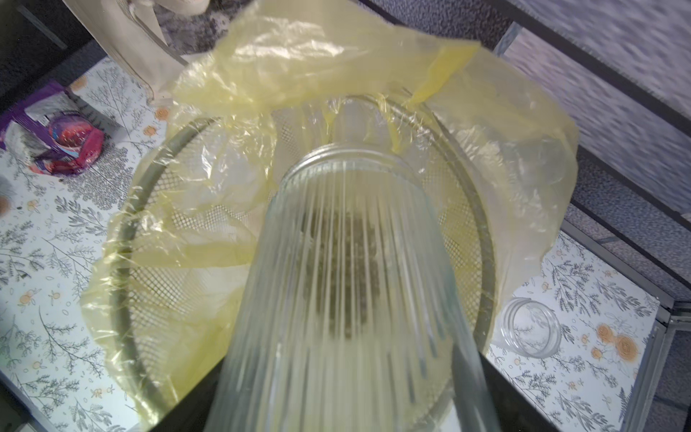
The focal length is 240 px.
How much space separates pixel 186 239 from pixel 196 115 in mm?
80

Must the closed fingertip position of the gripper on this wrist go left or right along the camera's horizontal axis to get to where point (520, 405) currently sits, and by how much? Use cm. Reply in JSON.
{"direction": "right", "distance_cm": 4.6}

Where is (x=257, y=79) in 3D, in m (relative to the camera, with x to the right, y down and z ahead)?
(-0.048, -0.069, 0.128)

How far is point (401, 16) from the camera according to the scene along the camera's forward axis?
1.321ft

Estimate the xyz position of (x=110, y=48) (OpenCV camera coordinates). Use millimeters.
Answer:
(-361, -238, 365)

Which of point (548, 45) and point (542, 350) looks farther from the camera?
point (542, 350)

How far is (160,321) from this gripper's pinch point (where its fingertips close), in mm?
129

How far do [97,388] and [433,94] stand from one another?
0.544 m

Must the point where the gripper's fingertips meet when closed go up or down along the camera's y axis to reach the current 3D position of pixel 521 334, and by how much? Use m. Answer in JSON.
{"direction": "down", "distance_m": 0.137}

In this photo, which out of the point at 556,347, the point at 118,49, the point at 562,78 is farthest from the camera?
the point at 556,347

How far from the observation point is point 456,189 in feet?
0.603

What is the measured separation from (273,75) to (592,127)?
0.463 m

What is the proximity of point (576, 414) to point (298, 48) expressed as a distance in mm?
612

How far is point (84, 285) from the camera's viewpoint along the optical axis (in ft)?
1.232

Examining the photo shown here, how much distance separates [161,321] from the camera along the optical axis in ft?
0.490

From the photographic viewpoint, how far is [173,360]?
0.461 ft

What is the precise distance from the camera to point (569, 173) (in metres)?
0.135

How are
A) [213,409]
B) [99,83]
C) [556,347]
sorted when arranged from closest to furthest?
[213,409], [556,347], [99,83]

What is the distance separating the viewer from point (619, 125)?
13.16 inches

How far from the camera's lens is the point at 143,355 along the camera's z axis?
13.4 cm

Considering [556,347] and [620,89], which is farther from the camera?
[556,347]

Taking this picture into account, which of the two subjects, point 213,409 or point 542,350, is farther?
point 542,350

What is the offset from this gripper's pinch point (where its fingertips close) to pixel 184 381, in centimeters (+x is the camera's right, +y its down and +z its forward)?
(-9.3, 3.5, 4.0)

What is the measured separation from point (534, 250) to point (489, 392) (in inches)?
4.52

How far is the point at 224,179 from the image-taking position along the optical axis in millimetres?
184

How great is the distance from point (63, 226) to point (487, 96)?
60.3 centimetres

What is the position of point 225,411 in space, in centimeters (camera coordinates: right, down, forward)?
(-3.2, 4.6, 6.2)
